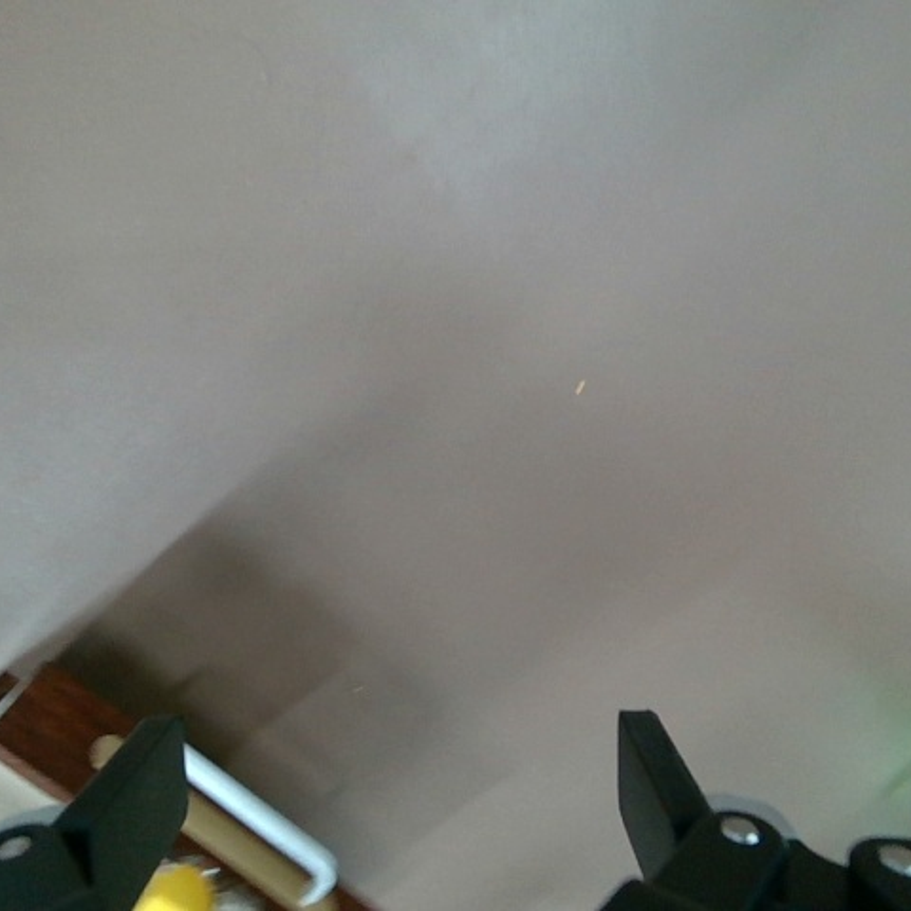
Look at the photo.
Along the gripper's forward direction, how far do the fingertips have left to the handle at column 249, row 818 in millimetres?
Still 295 mm.

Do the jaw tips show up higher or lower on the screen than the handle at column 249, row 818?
In the image, the jaw tips appear higher than the handle at column 249, row 818.

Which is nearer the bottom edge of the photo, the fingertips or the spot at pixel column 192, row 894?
The spot at pixel column 192, row 894 is nearer the bottom of the photo than the fingertips.

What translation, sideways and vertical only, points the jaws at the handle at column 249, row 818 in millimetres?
Jog 120 mm left and 213 mm down.

